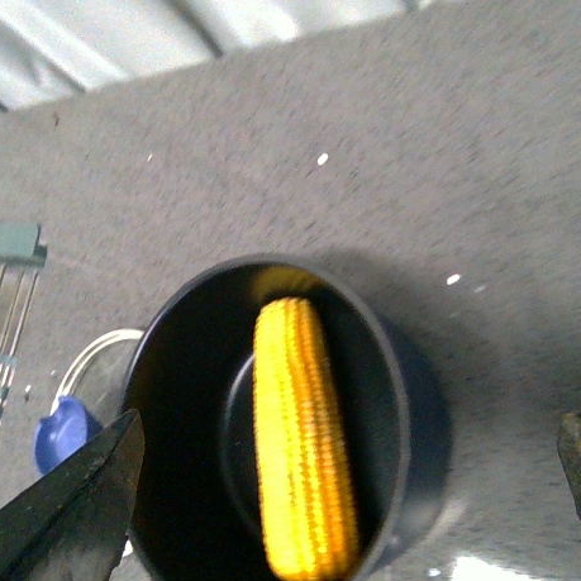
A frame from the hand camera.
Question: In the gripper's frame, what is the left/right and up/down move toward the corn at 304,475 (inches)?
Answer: Left by 0.2 in and down by 5.1 in.

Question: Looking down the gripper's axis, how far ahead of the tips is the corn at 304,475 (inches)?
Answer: Approximately 4.0 in.

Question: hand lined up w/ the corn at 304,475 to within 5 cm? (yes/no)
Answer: No.

